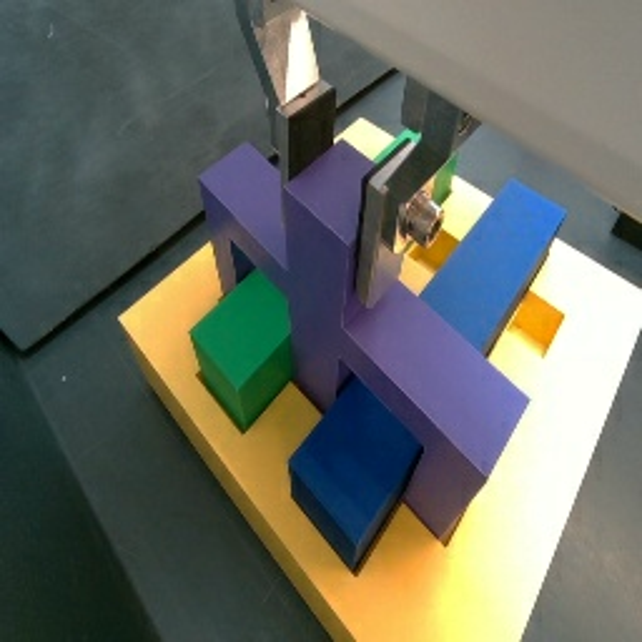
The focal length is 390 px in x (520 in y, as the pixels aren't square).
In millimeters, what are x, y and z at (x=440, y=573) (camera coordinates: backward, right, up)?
(-165, 54, -79)

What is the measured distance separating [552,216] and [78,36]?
1.151ft

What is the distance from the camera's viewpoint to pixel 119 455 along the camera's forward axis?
0.25 meters

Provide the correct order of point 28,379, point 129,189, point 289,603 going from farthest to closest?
point 129,189
point 28,379
point 289,603

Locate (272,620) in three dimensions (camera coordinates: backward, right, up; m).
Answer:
(-0.203, -0.022, -0.116)

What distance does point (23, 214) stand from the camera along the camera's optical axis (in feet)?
0.92

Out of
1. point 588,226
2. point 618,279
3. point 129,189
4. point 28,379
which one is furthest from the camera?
point 588,226

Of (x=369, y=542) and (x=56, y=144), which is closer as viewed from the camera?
(x=369, y=542)

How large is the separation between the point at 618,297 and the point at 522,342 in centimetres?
5.7

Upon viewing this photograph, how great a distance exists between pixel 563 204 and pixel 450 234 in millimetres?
177

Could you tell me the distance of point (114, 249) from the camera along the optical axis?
31.1 centimetres

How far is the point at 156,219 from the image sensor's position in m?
0.33

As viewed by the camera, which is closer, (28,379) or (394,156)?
(394,156)

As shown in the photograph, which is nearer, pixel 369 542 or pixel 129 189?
pixel 369 542

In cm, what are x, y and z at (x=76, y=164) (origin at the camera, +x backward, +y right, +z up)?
(-29.7, -18.1, 9.1)

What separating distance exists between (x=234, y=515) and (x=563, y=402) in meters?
0.19

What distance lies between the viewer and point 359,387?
0.18 metres

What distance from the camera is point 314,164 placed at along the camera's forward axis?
0.467 feet

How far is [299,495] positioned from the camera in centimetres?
16.9

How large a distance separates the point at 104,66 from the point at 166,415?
215mm

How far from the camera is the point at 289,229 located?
148 millimetres

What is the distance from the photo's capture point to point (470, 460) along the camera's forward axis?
0.13 meters
